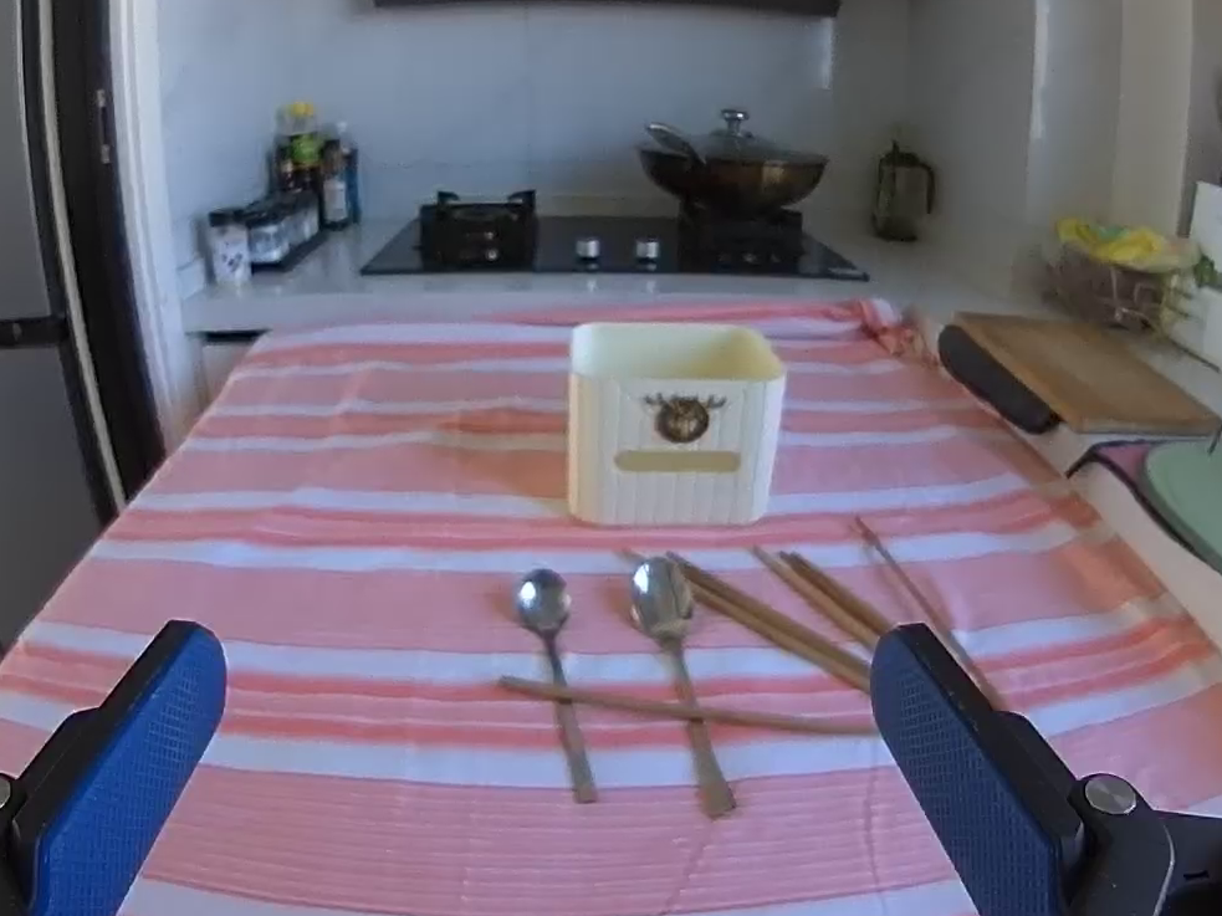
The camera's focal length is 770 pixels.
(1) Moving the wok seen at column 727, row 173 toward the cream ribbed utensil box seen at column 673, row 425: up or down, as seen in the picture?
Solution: down
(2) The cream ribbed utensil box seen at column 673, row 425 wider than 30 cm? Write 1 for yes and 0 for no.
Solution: 0
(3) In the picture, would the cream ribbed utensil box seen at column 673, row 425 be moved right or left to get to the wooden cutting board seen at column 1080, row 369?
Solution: right
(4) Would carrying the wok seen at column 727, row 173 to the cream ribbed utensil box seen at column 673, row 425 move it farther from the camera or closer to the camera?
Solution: closer
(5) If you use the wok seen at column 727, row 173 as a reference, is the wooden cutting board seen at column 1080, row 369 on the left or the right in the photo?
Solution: right
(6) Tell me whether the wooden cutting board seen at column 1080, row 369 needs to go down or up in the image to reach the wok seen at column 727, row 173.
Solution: up
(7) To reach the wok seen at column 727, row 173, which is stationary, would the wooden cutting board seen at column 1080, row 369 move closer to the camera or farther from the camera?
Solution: farther
